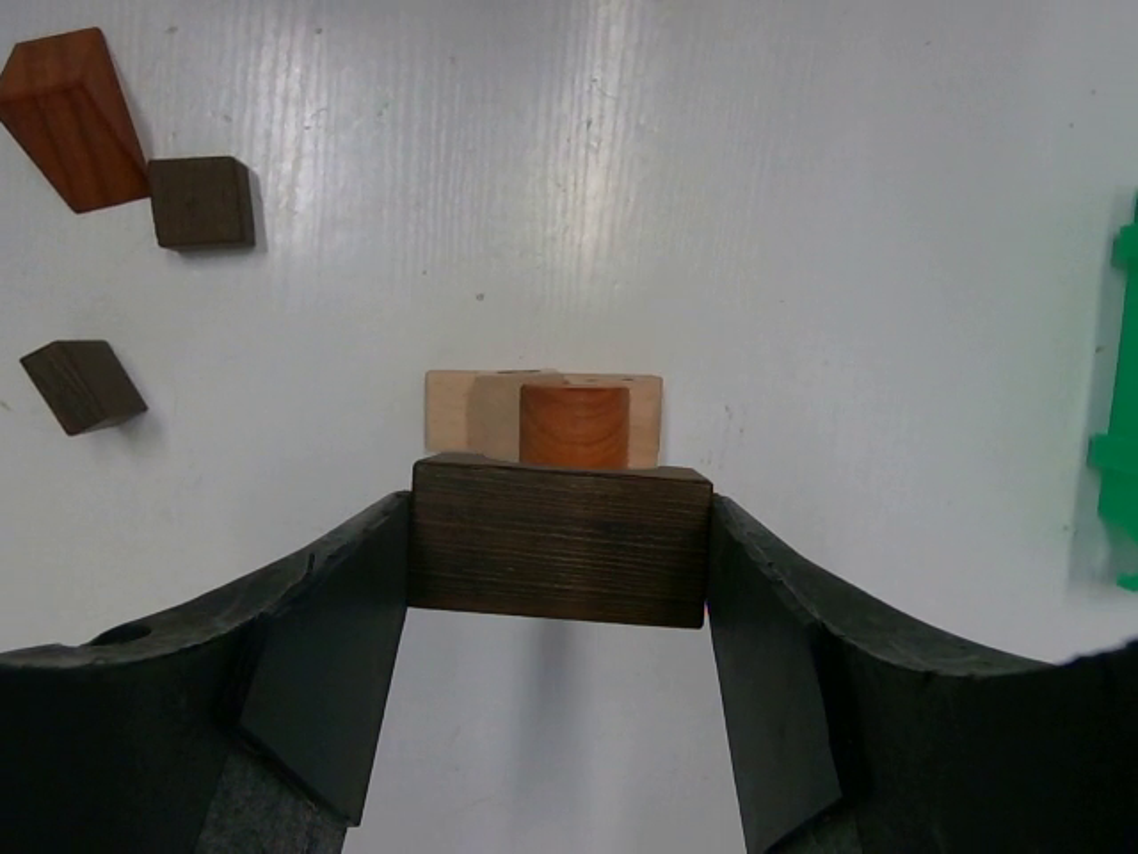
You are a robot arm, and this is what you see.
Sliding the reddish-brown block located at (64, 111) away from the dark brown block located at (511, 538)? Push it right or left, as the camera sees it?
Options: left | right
left
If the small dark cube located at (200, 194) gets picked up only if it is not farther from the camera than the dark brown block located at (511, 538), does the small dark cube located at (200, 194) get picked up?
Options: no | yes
no
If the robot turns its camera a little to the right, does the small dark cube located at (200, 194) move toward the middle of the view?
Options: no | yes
no
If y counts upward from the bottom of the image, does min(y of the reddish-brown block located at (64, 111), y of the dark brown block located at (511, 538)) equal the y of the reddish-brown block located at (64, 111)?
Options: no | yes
no
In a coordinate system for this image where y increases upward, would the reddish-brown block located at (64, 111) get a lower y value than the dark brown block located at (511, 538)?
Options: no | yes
no
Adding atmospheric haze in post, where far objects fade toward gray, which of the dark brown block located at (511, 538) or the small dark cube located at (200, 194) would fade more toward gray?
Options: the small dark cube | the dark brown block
the small dark cube
